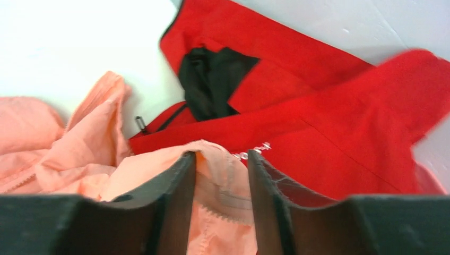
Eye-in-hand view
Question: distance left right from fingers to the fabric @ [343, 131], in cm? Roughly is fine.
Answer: 13 centimetres right

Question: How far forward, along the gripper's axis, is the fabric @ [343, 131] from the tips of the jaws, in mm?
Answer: approx. 75 millimetres

